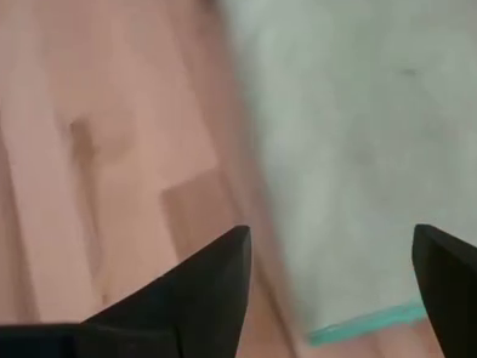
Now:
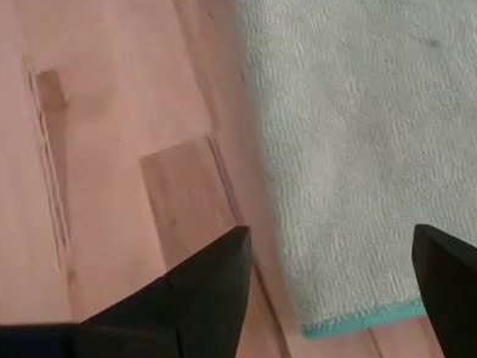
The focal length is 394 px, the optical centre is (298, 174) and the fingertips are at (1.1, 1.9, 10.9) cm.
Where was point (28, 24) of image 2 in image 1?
[59, 82]
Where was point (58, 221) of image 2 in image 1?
[92, 250]
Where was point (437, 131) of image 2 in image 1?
[420, 148]
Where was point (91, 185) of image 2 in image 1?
[119, 217]
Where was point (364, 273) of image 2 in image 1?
[362, 280]
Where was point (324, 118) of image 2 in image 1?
[319, 145]
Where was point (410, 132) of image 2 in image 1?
[396, 151]
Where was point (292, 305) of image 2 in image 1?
[298, 312]
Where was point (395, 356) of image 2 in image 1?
out of view
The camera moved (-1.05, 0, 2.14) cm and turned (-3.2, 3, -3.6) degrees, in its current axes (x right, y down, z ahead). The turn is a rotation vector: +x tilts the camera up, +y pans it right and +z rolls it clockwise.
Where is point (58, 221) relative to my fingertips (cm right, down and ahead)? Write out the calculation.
In image 1: (92, 250)
Lens distortion: small
With the camera's turn undone = (92, 250) rotated by (3.2, -3, 3.6) degrees = (63, 215)
Disparity in y = 215 - 221 = -6 px, too small to triangulate
Depth by eye ≈ 18.9 cm
Right of the camera = (x - centre x) * depth / focal length = (58 - 298) * 18.9 / 394 = -11.5 cm
Down from the camera = (y - centre y) * depth / focal length = (221 - 174) * 18.9 / 394 = 2.3 cm
From the fingertips = (right, down, depth) - fingertips = (-11.5, 2.3, 18.9) - (1.1, 1.9, 10.9) = (-12.6, 0.4, 8.0) cm
Between the fingers? no
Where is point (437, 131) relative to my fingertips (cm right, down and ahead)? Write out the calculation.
In image 1: (420, 148)
Lens distortion: small
With the camera's turn undone = (420, 148) rotated by (3.2, -3, 3.6) degrees = (400, 133)
Disparity in x = 400 - 437 = -37 px
Pixels from centre = 400 - 298 = 102 px
Depth = (focal length * move right - pixels from centre * move ahead) / disparity = (394 * (-1.05) - 102 * 2.14) / (-37) = (-413.7 - 218.28) / (-37) = -631.98 / (-37) = 17.1 cm
Right of the camera = (x - centre x) * depth / focal length = (437 - 298) * 17.1 / 394 = 6.0 cm
Down from the camera = (y - centre y) * depth / focal length = (131 - 174) * 17.1 / 394 = -1.9 cm
From the fingertips = (right, down, depth) - fingertips = (6.0, -1.9, 17.1) - (1.1, 1.9, 10.9) = (4.9, -3.8, 6.2) cm
Between the fingers? no
